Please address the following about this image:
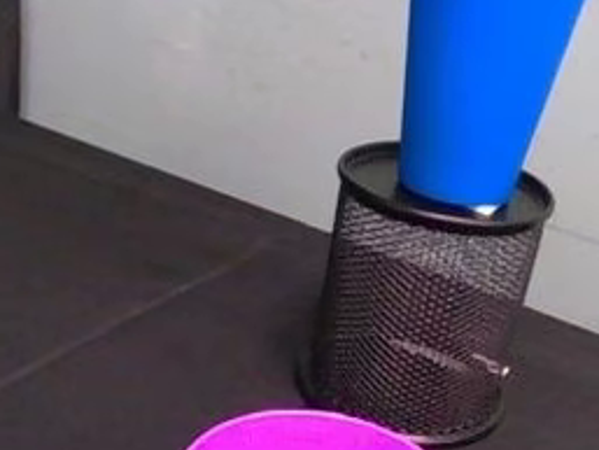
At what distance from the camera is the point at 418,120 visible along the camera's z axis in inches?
13.35

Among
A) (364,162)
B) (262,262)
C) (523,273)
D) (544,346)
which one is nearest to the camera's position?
(523,273)

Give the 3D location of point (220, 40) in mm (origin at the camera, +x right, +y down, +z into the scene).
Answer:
(-77, -178, 913)

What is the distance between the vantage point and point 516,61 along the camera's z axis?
31.6 cm

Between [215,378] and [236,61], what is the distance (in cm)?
56.8

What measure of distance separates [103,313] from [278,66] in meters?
0.500

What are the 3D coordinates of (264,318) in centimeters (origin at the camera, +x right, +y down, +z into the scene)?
(-1.7, 4.5, 44.2)

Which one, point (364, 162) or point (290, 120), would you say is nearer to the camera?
point (364, 162)

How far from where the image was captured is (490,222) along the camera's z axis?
328 mm

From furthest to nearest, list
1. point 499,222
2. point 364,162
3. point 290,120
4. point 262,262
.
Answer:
point 290,120 > point 262,262 > point 364,162 > point 499,222

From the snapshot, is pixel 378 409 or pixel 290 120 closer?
pixel 378 409

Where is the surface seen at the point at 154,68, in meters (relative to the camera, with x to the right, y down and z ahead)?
(-0.150, -0.161, 0.970)

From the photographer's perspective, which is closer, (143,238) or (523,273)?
(523,273)

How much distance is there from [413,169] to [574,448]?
138 millimetres

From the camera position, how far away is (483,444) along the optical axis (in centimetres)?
36.9

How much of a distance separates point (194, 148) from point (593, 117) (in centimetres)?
41.6

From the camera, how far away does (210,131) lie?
949mm

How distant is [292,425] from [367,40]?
639 mm

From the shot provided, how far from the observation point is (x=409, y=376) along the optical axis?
1.152ft

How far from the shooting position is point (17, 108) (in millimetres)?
1101

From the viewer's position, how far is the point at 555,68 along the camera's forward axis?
32.7cm

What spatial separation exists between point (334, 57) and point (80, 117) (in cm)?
35.0

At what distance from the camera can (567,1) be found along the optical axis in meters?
0.310
